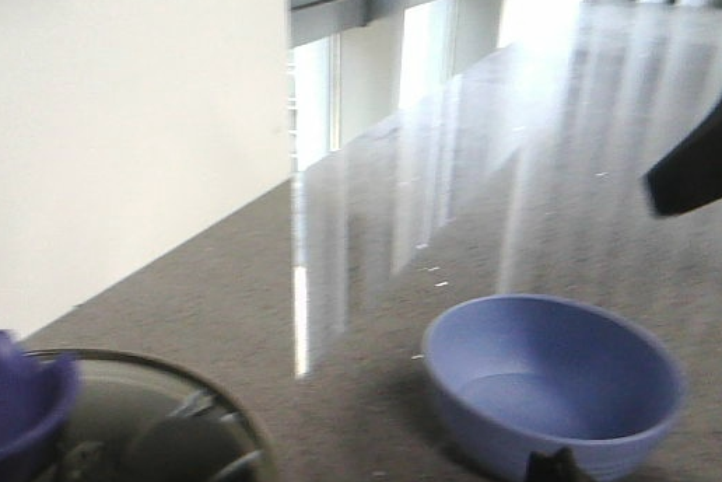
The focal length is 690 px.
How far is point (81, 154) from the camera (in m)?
0.52
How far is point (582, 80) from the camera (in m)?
1.16
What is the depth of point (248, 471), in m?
0.23
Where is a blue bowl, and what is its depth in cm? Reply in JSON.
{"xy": [535, 373], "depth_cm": 47.0}
